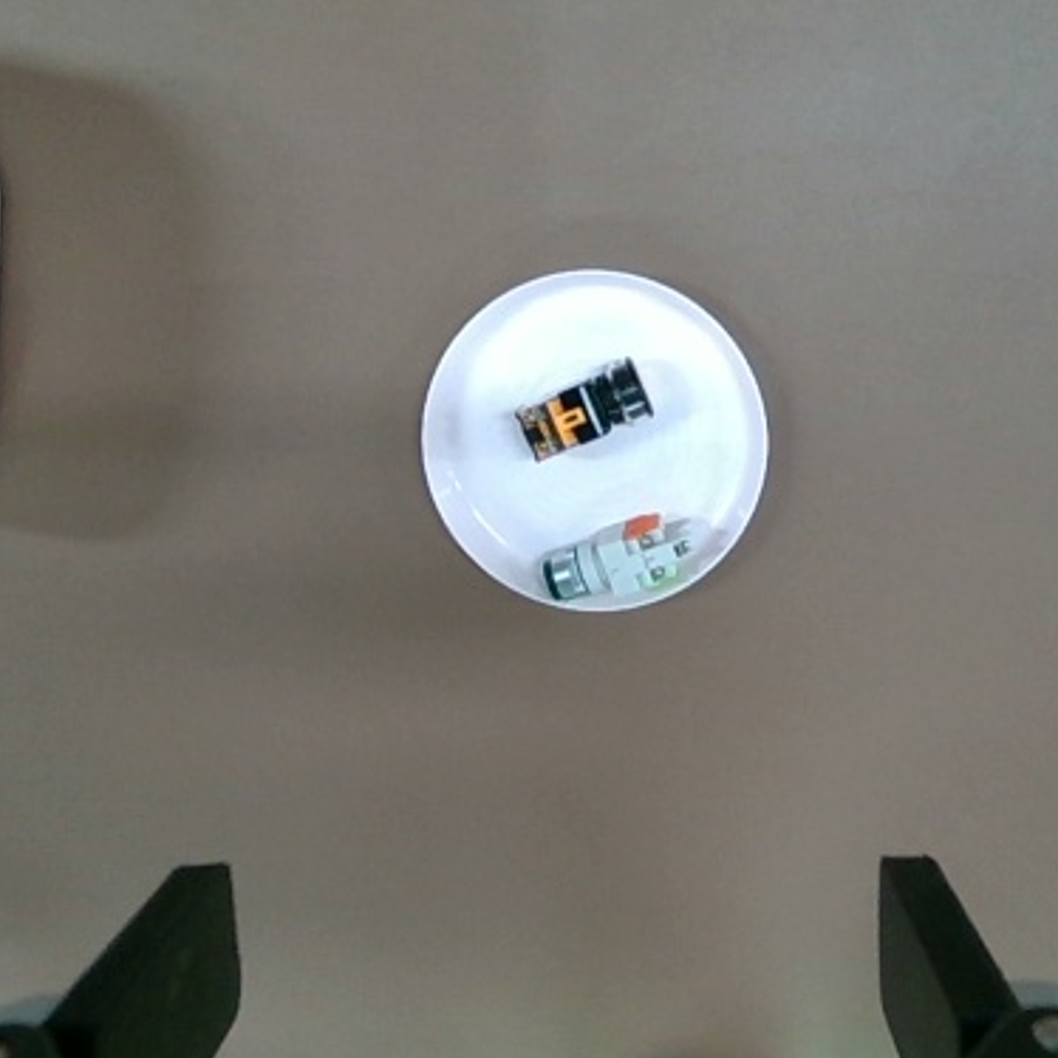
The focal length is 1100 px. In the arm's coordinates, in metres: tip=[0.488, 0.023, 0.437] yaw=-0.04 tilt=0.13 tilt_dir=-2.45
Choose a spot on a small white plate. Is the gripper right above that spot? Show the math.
Small white plate: at (694, 456)
Spot straight below the gripper: (680, 430)
Error right in the picture: about 0.008 m
Error up in the picture: about -0.015 m
Picture right, in the arm's axes = (cos(yaw), sin(yaw)) = (cos(-0.04), sin(-0.04)) = (0.999, -0.040)
Picture up, in the arm's axes = (-sin(yaw), cos(yaw)) = (0.040, 0.999)
Move = error right * picture right + error up * picture up = 0.008 * (0.999, -0.040) + (-0.015) * (0.040, 0.999) = (0.007, -0.015) m
New position = tip + move = (0.488, 0.023) + (0.007, -0.015) = (0.495, 0.008) m
Length of the move = sqrt(0.007^2 + (-0.015)^2) = 0.017 m
Lined up (within 0.02 m)? 0.017 < 0.02, so yes
